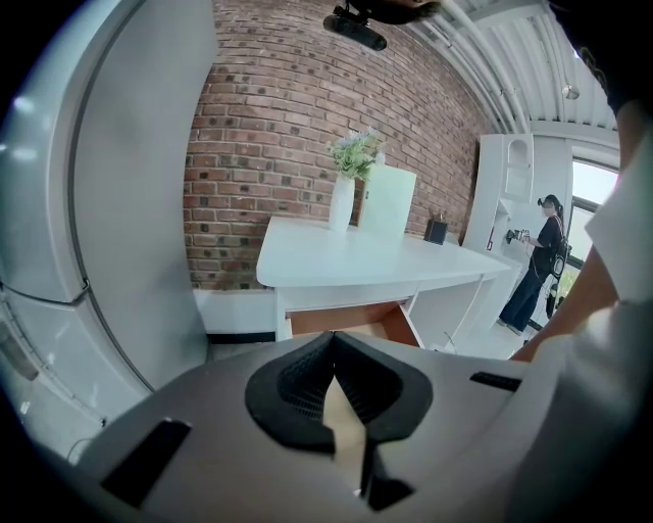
<question>Give the depth of the spot at (314,288) relative to the camera.
(1) 15.0 cm
(2) 22.3 cm</question>
<answer>2</answer>
<question>Does the table near (357,260) fall at a range of less than 10 cm from the camera?
(1) No
(2) Yes</question>
<answer>1</answer>
<question>What's the length of the vector from the pale board near (389,202) to the spot at (379,146)?
(1) 19.0 cm
(2) 63.4 cm
(3) 115.6 cm
(4) 34.7 cm</question>
<answer>4</answer>
<question>Where along the depth axis is the plant near (345,194), counting from the camera?
(1) 23.2 cm
(2) 32.9 cm
(3) 46.6 cm</question>
<answer>3</answer>
<question>How far into the scene is the pale board near (389,202), counting from the camera?
(1) 119.9 cm
(2) 70.5 cm
(3) 41.4 cm</question>
<answer>2</answer>
<question>farther from camera: the spot at (270,277) than the spot at (302,130)?
(1) Yes
(2) No</question>
<answer>2</answer>
<question>In terms of distance to the camera, which is greater: the spot at (379,146) or the spot at (301,144)?
(1) the spot at (301,144)
(2) the spot at (379,146)</question>
<answer>2</answer>
<question>Camera distance of the spot at (349,144)?
(1) 58.9 cm
(2) 36.4 cm</question>
<answer>2</answer>
